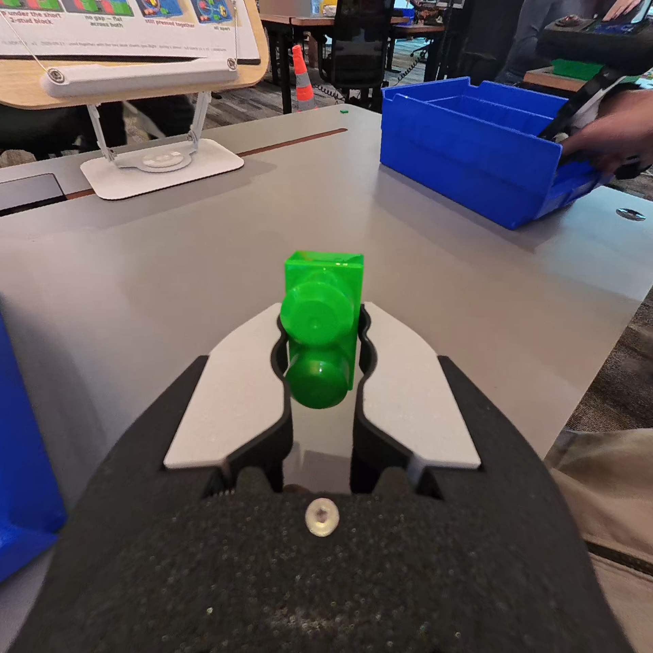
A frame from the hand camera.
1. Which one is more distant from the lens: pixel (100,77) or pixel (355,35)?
pixel (355,35)
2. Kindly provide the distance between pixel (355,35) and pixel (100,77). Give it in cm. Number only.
277.8
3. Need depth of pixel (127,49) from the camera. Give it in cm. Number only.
30.6
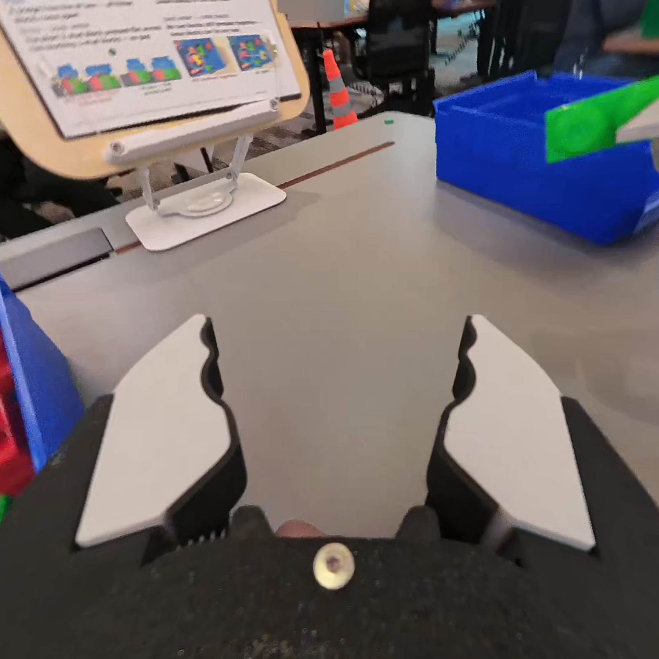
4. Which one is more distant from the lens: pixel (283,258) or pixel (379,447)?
pixel (283,258)
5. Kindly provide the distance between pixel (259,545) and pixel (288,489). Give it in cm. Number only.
18.6
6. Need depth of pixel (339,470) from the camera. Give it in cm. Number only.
22.6
